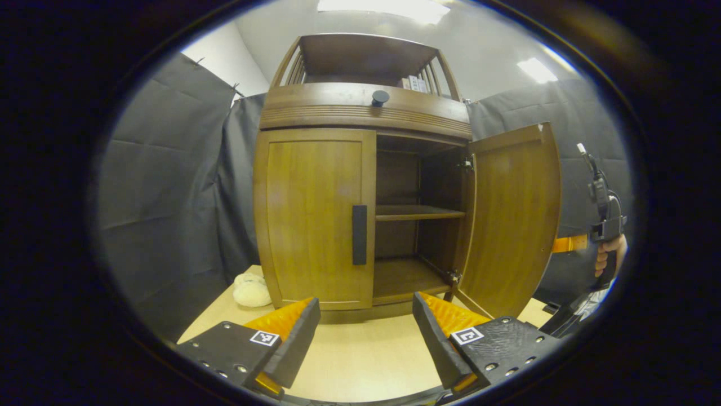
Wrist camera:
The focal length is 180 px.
The estimated depth of the spot at pixel (273, 192) from the camera is 389 mm.
The spot at pixel (219, 209) is more remote from the camera than the spot at pixel (257, 201) by 595 mm.
As the crow flies, the spot at pixel (219, 209) to the spot at pixel (481, 97) is 2221 mm.
The spot at pixel (211, 217) lies at roughly 880 mm from the camera.
The spot at pixel (431, 246) lies at roughly 677 mm from the camera.
The camera sees the spot at pixel (375, 290) at a depth of 521 mm.
